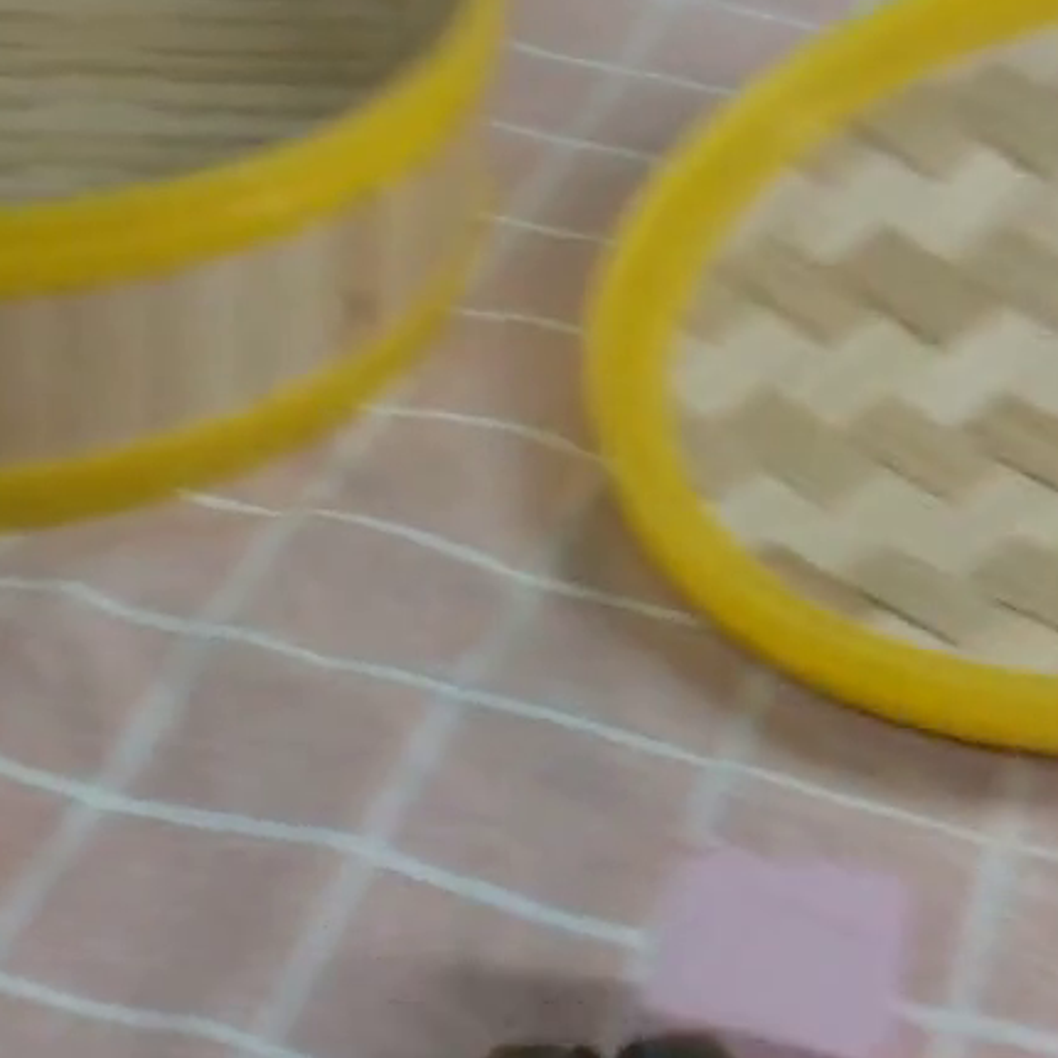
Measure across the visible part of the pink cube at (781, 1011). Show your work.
True size ~ 3.3 cm
Edges: (645, 971), (890, 1044)
Size in the image = sqrt((890 - 645)**2 + (1044 - 971)**2) = 256 px
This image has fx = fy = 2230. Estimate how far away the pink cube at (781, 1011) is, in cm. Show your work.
Depth = focal length * true size / size in the image = 2230 * 3.3 / 256 = 28.7 cm
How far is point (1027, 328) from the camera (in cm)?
45.4
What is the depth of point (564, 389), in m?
0.458
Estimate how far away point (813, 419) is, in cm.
44.3
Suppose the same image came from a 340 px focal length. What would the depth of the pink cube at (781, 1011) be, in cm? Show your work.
Depth = focal length * true size / size in the image = 340 * 3.3 / 256 = 4.4 cm
